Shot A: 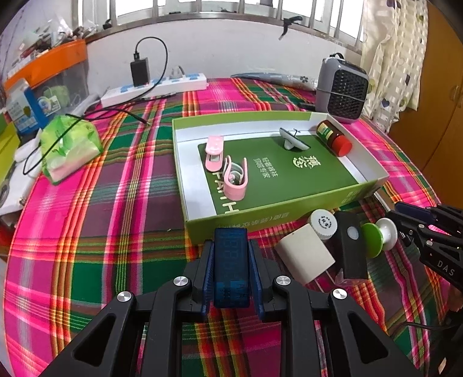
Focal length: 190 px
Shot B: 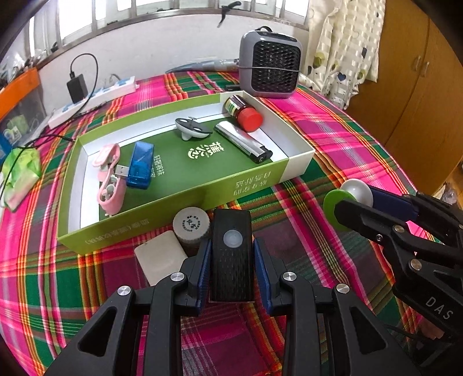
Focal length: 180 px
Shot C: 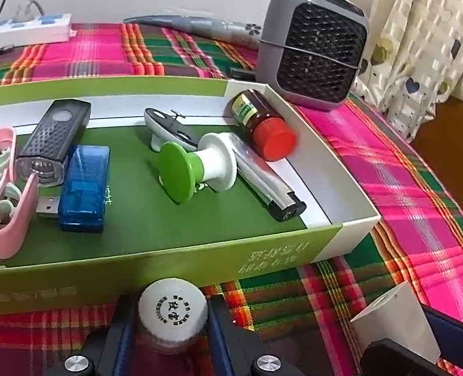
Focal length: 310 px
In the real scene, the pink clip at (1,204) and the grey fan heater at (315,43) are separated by 29.6 cm, point to point.
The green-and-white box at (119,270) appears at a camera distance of 10.0 cm.
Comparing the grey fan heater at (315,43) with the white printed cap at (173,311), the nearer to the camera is the white printed cap.
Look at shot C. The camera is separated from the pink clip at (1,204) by 11.5 cm.
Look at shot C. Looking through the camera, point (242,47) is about 45.9 cm away.
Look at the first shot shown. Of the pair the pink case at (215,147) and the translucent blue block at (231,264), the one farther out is the pink case.
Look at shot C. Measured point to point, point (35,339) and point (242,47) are 47.3 cm apart.
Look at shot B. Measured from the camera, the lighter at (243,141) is 19.0 cm away.
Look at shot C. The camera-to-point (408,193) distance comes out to 27.5 cm.
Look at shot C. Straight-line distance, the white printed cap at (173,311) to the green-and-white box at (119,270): 2.5 cm.
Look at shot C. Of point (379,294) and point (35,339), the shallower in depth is point (35,339).
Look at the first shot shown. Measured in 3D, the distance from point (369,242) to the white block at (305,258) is 7.2 cm.
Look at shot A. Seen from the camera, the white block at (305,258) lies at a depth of 12.0 cm.
